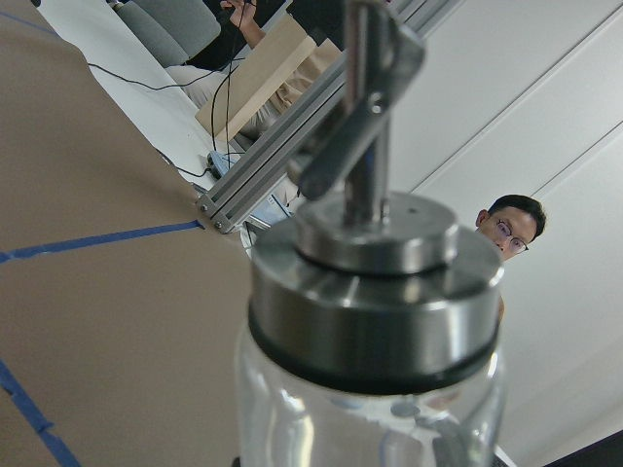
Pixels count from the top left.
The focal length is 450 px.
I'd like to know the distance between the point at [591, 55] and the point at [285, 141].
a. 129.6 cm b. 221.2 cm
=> b.
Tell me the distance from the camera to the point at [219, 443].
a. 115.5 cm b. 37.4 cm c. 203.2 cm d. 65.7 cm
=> b.
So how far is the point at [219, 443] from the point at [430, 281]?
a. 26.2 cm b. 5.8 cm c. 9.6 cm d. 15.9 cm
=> a.
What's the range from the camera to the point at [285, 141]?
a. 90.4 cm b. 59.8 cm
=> b.
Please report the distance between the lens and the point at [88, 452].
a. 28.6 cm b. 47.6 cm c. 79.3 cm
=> a.
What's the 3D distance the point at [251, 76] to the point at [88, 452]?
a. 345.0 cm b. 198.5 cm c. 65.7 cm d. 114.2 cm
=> d.
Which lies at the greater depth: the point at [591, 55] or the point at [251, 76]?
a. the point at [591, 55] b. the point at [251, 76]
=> a.
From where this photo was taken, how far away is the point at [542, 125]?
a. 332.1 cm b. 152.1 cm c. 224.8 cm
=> c.
